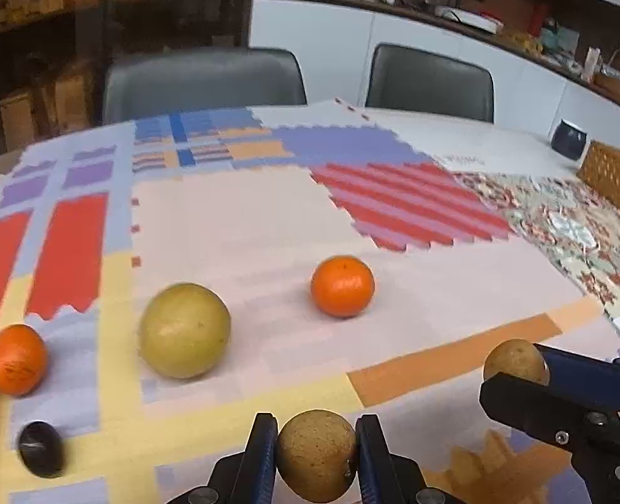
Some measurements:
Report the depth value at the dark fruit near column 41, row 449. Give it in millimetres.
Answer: about 128 millimeters
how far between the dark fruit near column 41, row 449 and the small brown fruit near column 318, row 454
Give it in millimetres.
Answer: about 134 millimeters
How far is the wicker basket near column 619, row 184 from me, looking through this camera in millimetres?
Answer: about 573 millimeters
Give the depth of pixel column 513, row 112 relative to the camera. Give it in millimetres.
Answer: about 1490 millimeters
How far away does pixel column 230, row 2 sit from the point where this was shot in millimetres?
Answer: about 1094 millimeters
